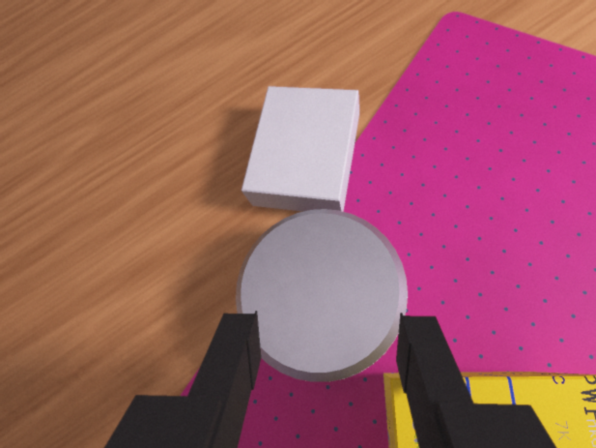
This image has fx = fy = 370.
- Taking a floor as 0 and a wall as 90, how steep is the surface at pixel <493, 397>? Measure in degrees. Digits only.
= 0
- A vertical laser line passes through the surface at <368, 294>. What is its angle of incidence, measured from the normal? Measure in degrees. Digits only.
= 0
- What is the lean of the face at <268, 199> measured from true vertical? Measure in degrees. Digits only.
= 0
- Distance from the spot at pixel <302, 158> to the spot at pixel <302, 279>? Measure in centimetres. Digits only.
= 7.5
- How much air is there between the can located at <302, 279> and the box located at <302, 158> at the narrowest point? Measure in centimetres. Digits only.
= 0.9
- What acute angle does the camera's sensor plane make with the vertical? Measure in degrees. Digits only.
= 67
